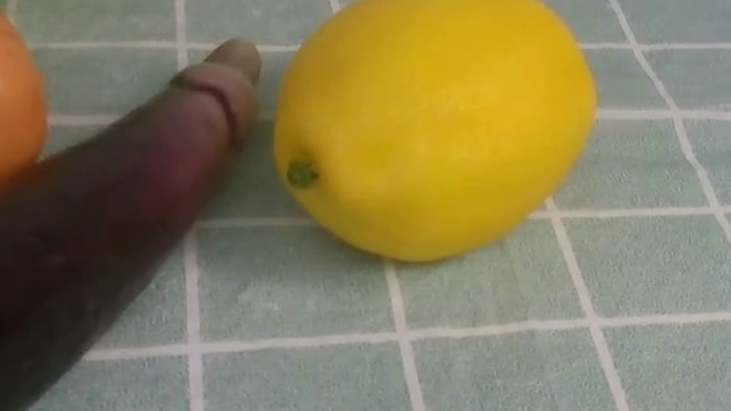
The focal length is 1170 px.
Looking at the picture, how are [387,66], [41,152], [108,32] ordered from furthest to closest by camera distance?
[108,32] → [41,152] → [387,66]

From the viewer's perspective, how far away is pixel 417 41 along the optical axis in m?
0.260

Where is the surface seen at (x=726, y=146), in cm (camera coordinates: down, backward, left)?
(-1.8, -33.8, -10.6)

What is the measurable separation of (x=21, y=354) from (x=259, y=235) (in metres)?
0.082

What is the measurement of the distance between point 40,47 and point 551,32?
15.6cm

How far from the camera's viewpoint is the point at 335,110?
0.255 meters

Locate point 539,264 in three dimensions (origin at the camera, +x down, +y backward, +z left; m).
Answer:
(0.015, -0.296, -0.044)

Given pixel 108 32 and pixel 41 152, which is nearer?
pixel 41 152

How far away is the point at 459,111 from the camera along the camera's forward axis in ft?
0.836

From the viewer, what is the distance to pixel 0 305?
227 mm

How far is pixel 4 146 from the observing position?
10.58 inches

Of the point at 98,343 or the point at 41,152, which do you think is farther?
the point at 41,152

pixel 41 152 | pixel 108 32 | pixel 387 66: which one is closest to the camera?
pixel 387 66

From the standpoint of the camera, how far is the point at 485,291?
288mm

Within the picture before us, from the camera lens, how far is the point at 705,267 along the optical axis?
0.980ft

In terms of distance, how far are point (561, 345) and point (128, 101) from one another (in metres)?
0.141

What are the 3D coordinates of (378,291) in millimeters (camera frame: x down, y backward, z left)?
(21, -285, -3)

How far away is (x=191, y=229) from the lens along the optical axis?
0.298 metres

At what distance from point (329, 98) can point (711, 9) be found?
0.628 ft

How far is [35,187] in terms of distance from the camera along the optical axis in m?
0.256

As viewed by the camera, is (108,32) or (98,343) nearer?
(98,343)

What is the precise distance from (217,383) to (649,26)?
0.662 ft

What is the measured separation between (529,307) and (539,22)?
0.227ft
